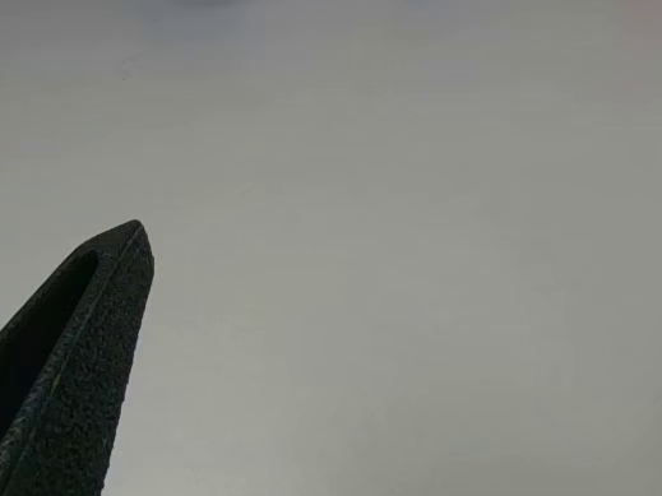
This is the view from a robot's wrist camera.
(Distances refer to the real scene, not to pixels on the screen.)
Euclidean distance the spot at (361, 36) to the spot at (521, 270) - 20 cm.
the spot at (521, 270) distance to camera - 30 cm.
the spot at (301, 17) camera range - 48 cm.
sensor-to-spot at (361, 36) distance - 45 cm.
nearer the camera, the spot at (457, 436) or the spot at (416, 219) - The spot at (457, 436).
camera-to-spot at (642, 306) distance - 28 cm.
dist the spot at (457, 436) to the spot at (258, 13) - 32 cm.
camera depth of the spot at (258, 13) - 49 cm.
